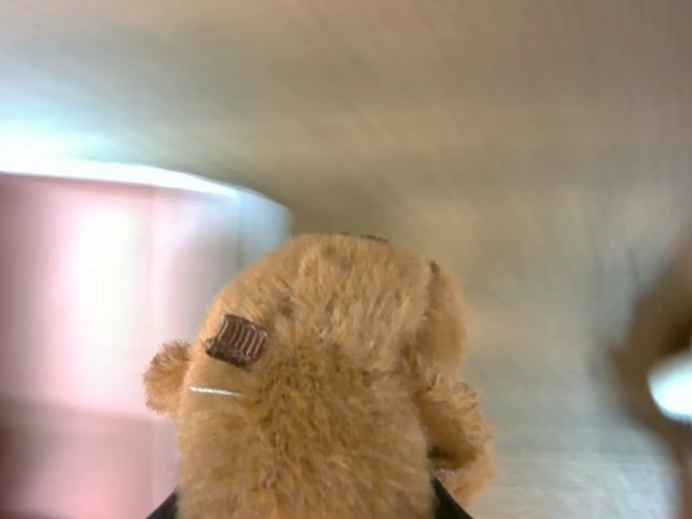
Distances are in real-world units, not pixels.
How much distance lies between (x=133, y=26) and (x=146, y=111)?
1.66 inches

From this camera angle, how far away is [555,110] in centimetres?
21.3

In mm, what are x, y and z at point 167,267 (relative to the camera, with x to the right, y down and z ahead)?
(-89, 4, 230)

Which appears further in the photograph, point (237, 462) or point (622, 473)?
point (622, 473)

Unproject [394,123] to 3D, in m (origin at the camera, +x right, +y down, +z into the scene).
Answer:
(0.022, -0.063, 0.218)

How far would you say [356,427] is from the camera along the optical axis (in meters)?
0.069

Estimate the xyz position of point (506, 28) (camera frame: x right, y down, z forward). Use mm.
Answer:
(72, -104, 212)

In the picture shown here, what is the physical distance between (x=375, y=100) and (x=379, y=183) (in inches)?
1.53

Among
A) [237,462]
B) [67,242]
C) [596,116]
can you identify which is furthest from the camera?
[67,242]

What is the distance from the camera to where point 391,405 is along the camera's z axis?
0.072 m

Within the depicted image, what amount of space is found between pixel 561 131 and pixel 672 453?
0.509 ft

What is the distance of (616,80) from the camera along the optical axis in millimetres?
210

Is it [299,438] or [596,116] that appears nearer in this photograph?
[299,438]

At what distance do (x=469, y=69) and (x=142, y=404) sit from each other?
230 mm

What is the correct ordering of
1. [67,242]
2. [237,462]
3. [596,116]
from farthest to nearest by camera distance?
[67,242], [596,116], [237,462]

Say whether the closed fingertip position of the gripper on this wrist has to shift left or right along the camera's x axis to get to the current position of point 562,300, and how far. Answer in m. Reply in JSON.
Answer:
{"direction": "right", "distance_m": 0.104}

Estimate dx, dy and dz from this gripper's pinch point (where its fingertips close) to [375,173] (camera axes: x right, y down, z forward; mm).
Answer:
(19, -75, 126)

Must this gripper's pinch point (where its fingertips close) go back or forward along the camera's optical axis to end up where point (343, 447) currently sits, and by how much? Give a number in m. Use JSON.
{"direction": "back", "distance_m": 0.027}

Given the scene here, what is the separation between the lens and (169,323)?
9.17 inches

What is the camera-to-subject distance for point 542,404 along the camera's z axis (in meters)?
0.223

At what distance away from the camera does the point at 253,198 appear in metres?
0.225

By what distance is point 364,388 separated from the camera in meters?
0.071

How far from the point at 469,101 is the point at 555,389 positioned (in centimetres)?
13.9

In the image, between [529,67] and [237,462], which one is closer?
[237,462]

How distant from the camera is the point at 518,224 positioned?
21.8cm

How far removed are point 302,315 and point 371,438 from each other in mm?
21

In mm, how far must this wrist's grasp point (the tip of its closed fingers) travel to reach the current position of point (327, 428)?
28
